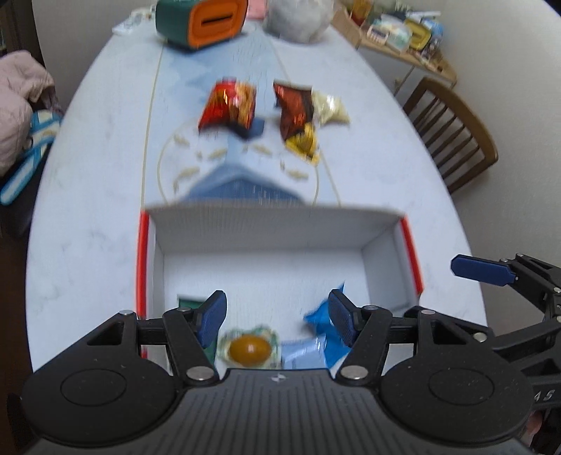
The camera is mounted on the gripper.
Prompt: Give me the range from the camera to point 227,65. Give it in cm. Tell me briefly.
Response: Seen from the camera, point 227,65 lies at a depth of 49.7 cm.

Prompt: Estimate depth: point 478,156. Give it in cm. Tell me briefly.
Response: Relative to the camera, point 478,156 sits at a depth of 81.1 cm.

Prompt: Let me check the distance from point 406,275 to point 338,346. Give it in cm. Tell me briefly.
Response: The actual distance between point 406,275 and point 338,346 is close to 11.5 cm.

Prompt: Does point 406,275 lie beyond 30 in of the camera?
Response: No

